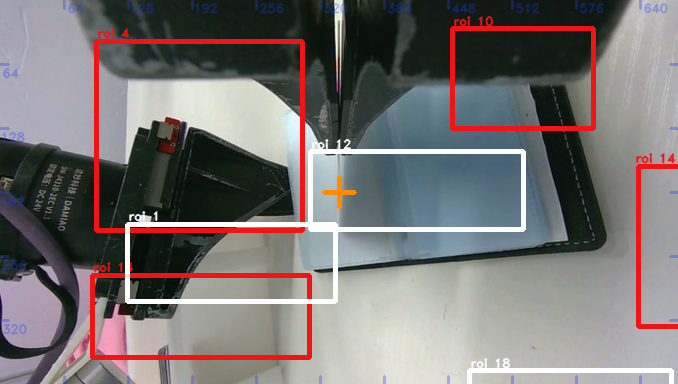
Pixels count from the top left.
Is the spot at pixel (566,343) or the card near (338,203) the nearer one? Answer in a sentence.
It's the spot at pixel (566,343).
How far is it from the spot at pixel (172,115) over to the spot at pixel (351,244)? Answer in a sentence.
It comes to 35.2 cm.
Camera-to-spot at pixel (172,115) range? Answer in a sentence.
It's roughly 43.8 cm from the lens.
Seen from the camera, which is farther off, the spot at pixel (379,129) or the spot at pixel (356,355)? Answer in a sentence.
The farther one is the spot at pixel (356,355).
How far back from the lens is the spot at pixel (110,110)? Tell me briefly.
Somewhere near 65.4 cm.
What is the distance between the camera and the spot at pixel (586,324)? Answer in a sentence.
It's about 12.4 cm away.
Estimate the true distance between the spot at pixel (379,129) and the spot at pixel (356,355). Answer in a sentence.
They're about 13.4 cm apart.
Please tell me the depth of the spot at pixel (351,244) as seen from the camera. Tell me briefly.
Estimated at 19.0 cm.
